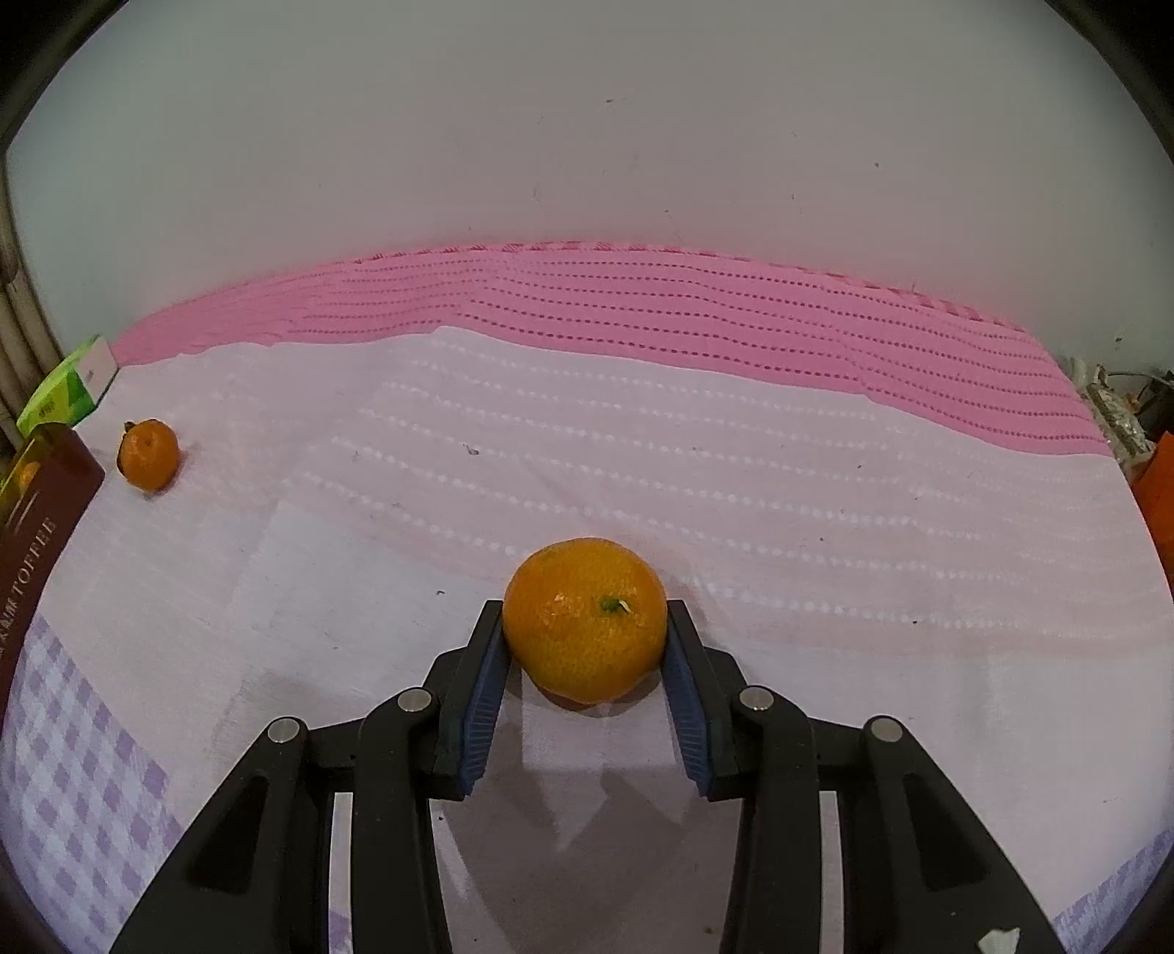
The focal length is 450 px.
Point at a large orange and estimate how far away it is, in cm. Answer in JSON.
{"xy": [585, 614], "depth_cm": 9.7}
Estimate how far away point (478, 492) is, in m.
0.158
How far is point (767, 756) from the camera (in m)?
0.061
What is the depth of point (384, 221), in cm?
31.7
